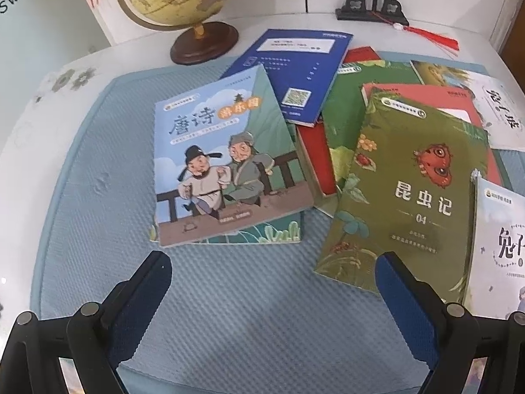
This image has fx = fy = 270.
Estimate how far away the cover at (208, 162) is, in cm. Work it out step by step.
Actual size ≈ 16.3 cm
Edge pixels: (154, 181), (289, 134)
Size in the image = √((289 − 154)² + (181 − 134)²) = 143 px
Depth = focal length × actual size / size in the image = 270 × 16.3 / 143 = 30.8 cm
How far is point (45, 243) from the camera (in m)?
0.279
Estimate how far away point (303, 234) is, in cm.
24.6
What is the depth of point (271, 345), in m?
0.202
